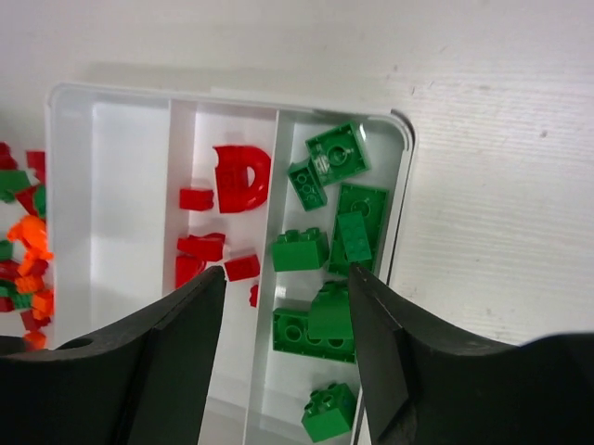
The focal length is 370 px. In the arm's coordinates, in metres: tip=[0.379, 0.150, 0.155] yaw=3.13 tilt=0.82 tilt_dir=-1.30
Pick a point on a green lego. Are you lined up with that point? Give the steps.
Green lego: pixel (298, 250)
Where the gripper would land, going straight down: (335, 239)
Gap right in the image: about -0.021 m
Gap up in the image: about -0.005 m
Image right, in the arm's axes = (cos(yaw), sin(yaw)) = (cos(3.13), sin(3.13)) = (-1.000, 0.012)
Image up, in the arm's axes = (-sin(yaw), cos(yaw)) = (-0.012, -1.000)
Move = gap right * image right + gap up * image up = -0.021 * (-1.000, 0.012) + (-0.005) * (-0.012, -1.000) = (0.021, 0.005) m
Target = tip + move = (0.379, 0.150) + (0.021, 0.005) = (0.400, 0.155) m
Distance to move = sqrt(0.021^2 + 0.005^2) = 0.022 m
Lined up (within 0.02 m)? 0.022 >= 0.02, so no
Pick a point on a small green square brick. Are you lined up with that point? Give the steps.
Small green square brick: pixel (303, 178)
Where the gripper would land, going straight down: (335, 239)
Gap right in the image: about -0.020 m
Gap up in the image: about 0.042 m
Image right, in the arm's axes = (cos(yaw), sin(yaw)) = (cos(3.13), sin(3.13)) = (-1.000, 0.012)
Image up, in the arm's axes = (-sin(yaw), cos(yaw)) = (-0.012, -1.000)
Move = gap right * image right + gap up * image up = -0.020 * (-1.000, 0.012) + 0.042 * (-0.012, -1.000) = (0.019, -0.042) m
Target = tip + move = (0.379, 0.150) + (0.019, -0.042) = (0.398, 0.108) m
Distance to move = sqrt(0.019^2 + (-0.042)^2) = 0.046 m
Lined up (within 0.02 m)? 0.046 >= 0.02, so no
